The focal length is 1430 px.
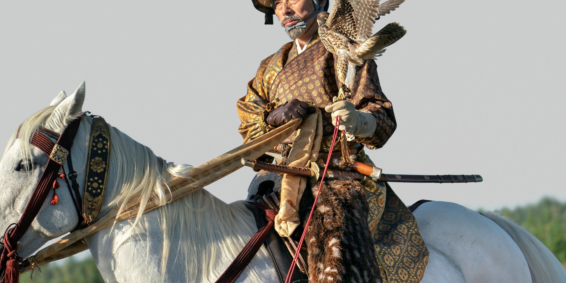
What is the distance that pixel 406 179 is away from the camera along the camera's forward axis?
8898 mm

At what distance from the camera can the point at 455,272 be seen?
898 cm

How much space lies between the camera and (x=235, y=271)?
298 inches

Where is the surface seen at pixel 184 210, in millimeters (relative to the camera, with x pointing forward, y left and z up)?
(7915, 542, -379)

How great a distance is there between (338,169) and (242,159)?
2.34ft

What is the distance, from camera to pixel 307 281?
7712mm

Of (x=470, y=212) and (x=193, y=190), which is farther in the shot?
(x=470, y=212)

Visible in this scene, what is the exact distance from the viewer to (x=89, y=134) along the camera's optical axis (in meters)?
7.74

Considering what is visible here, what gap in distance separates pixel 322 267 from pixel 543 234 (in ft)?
85.8

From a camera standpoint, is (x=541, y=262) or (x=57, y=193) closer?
(x=57, y=193)

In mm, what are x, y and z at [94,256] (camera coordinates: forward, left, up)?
(7941, 1046, -639)

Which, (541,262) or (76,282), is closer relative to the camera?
(541,262)

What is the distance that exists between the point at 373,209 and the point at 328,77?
2.89 ft

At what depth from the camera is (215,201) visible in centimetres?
818

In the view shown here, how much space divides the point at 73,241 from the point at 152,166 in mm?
611

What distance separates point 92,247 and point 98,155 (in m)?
0.55

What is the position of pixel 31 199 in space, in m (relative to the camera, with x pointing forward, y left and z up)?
(7.42, 1.31, -0.30)

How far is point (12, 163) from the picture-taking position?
24.8ft

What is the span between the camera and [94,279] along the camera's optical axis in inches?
1322

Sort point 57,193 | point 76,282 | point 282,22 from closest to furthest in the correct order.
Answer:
1. point 57,193
2. point 282,22
3. point 76,282

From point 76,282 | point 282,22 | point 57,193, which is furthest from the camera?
point 76,282

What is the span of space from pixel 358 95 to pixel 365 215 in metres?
0.72

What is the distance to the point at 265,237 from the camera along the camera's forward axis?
7.93 metres
